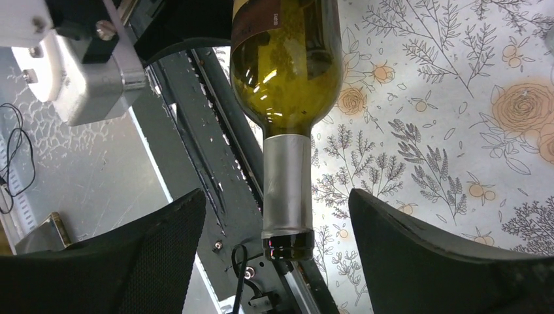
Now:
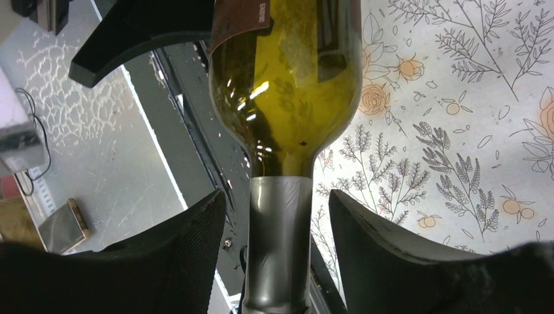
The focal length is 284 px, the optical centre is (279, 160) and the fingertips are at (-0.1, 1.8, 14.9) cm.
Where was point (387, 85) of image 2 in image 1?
[364, 88]
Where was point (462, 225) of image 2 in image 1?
[436, 210]
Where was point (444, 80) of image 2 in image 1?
[412, 82]
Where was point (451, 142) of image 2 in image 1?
[422, 136]
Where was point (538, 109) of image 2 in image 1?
[490, 104]
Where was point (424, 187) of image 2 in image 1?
[401, 178]
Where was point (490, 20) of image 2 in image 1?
[446, 32]
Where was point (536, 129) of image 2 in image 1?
[489, 121]
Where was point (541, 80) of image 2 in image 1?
[490, 80]
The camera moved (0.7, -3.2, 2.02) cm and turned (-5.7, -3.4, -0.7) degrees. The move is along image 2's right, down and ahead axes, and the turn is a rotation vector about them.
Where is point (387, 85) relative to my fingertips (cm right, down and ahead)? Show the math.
Match in image 1: (364, 88)
Lens distortion: small
Corrected for the turn = (364, 88) rotated by (5.7, 3.4, 0.7) degrees = (387, 56)
Parallax in y = 56 - 85 = -29 px
Pixels from centre = 56 - 160 = -104 px
Depth = (focal length · move down - pixels from centre · move ahead) / parallax = (284 · (-3.2) - (-104) · 2.02) / (-29) = (-908.8 - (-210.08)) / (-29) = -698.72 / (-29) = 24.1 cm
Right of the camera = (x - centre x) · depth / focal length = (387 - 279) · 24.1 / 284 = 9.2 cm
Down from the camera = (y - centre y) · depth / focal length = (85 - 160) · 24.1 / 284 = -6.4 cm
From the fingertips = (right, down, depth) - fingertips = (9.2, -6.4, 24.1) - (-0.1, 1.8, 14.9) = (9.3, -8.2, 9.2) cm
Between the fingers? no
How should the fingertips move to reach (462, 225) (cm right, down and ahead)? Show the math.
Match in image 1: (436, 210)
Lens distortion: small
Corrected for the turn = (436, 210) rotated by (5.7, 3.4, 0.7) degrees = (456, 185)
Parallax in y = 185 - 225 = -40 px
Pixels from centre = 185 - 160 = 25 px
Depth = (focal length · move down - pixels from centre · move ahead) / parallax = (284 · (-3.2) - 25 · 2.02) / (-40) = (-908.8 - 50.5) / (-40) = -959.3 / (-40) = 24.0 cm
Right of the camera ≈ 15.7 cm
Down from the camera ≈ 5.6 cm
From the fingertips = (right, down, depth) - fingertips = (15.7, 5.6, 24.0) - (-0.1, 1.8, 14.9) = (15.8, 3.8, 9.1) cm
Between the fingers? no
